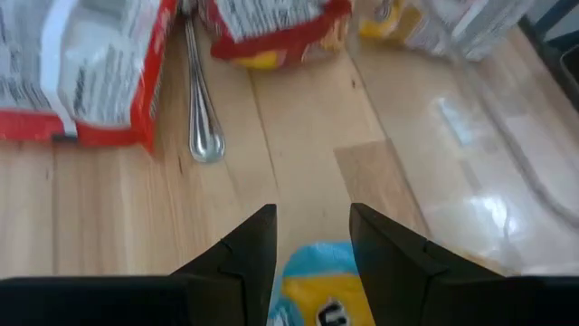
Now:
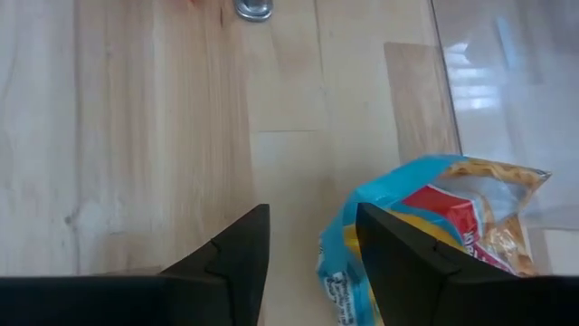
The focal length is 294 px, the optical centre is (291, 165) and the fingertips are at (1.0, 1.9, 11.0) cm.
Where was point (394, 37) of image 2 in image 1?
[342, 143]
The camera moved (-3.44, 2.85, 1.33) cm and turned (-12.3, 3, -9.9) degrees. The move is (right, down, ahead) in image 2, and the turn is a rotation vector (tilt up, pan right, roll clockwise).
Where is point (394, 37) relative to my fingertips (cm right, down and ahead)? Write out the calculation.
In image 1: (342, 143)
Lens distortion: small
Without the rotation = (342, 143) rotated by (12.3, -3, 9.9) degrees = (337, 86)
Parallax in x = 337 - 394 = -57 px
Pixels from centre = 337 - 291 = 46 px
Depth = (focal length * move right - pixels from centre * move ahead) / parallax = (294 * (-3.44) - 46 * 1.33) / (-57) = (-1011.36 - 61.18) / (-57) = -1072.54 / (-57) = 18.8 cm
Right of the camera ~ 6.7 cm
Down from the camera ~ -8.3 cm
From the fingertips = (right, down, depth) - fingertips = (6.7, -8.3, 18.8) - (1.0, 1.9, 11.0) = (5.7, -10.2, 7.8) cm
Is that point where the fingertips would close? no
